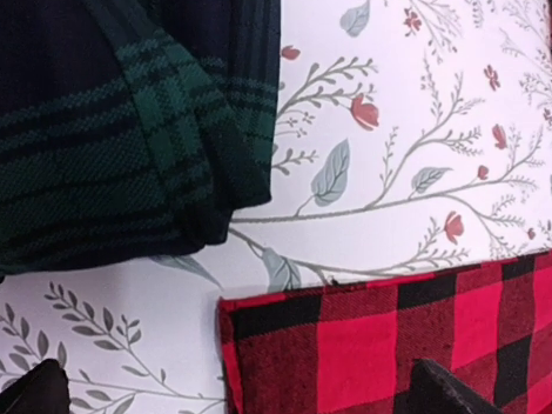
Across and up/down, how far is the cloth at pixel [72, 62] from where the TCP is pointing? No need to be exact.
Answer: 0.04 m to the left, 0.08 m up
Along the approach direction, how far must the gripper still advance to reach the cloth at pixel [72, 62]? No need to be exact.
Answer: 0.02 m
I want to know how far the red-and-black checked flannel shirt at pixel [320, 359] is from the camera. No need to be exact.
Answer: 0.14 m
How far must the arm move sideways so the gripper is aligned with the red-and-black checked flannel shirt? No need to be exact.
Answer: 0.03 m to the right
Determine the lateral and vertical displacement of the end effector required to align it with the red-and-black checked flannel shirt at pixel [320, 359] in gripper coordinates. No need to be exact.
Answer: 0.03 m to the right, 0.04 m down
